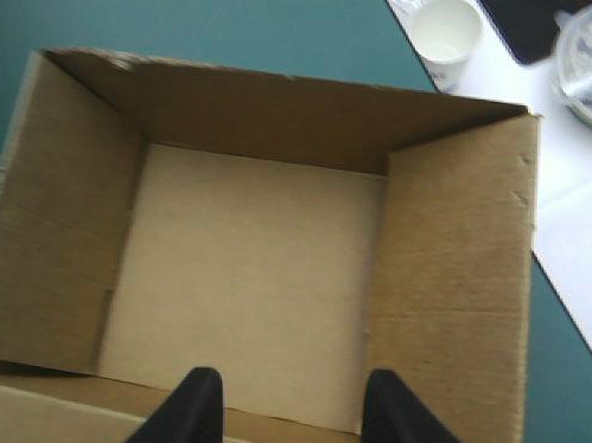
The straight-line distance between the gripper tips and the box near [296, 236] is 28.9cm.
The straight-line distance between the gripper tips and the paper cup near [446, 26] is 44.7cm.
